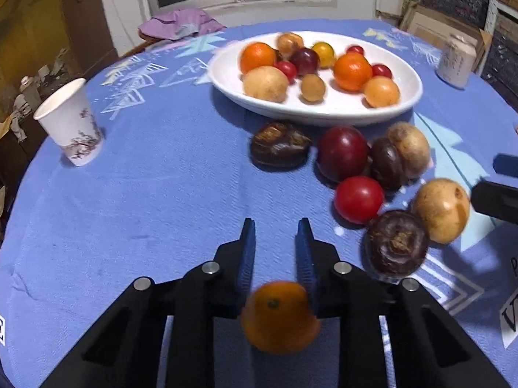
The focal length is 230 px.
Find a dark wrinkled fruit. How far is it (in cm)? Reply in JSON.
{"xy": [279, 146], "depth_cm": 16.1}
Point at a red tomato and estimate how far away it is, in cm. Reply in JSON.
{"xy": [359, 199], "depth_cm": 12.5}
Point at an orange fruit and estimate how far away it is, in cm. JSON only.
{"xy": [277, 319], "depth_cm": 8.0}
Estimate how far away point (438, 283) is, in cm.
10.4
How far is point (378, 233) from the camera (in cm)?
11.4
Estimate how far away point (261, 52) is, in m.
0.23
